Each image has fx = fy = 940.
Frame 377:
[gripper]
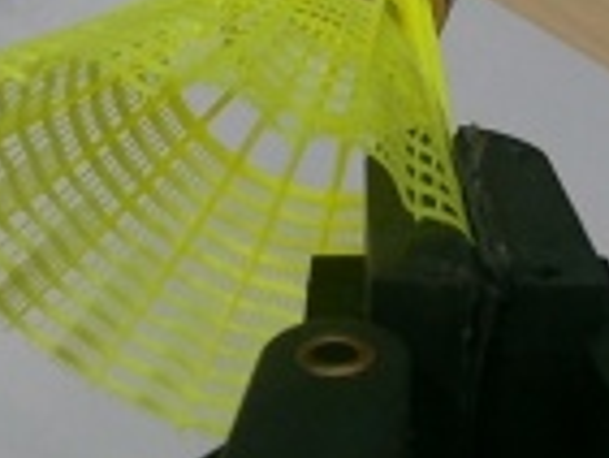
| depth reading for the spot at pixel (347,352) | 7.4 centimeters |
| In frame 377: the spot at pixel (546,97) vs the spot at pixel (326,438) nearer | the spot at pixel (326,438) |
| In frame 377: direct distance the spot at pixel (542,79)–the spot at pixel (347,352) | 28.9 centimeters |
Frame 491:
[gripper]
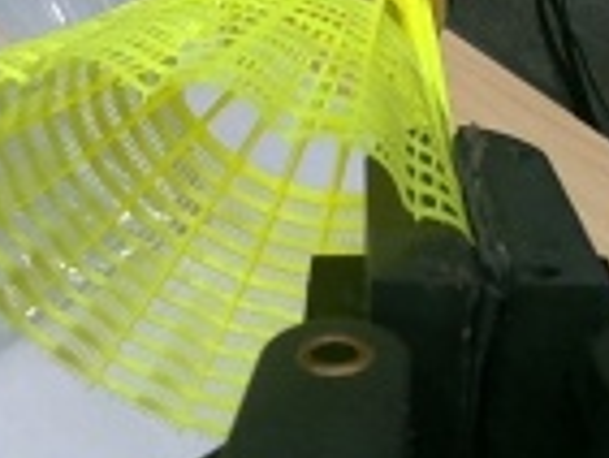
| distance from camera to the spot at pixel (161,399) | 14.0 centimeters |
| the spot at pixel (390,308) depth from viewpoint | 8.0 centimeters |
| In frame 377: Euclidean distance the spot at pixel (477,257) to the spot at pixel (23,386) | 20.4 centimeters |
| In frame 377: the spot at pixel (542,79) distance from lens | 34.2 centimeters |
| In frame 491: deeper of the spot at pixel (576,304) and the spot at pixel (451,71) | the spot at pixel (451,71) |
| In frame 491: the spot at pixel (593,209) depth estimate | 42.1 centimeters |
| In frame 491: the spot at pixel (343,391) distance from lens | 6.8 centimeters |
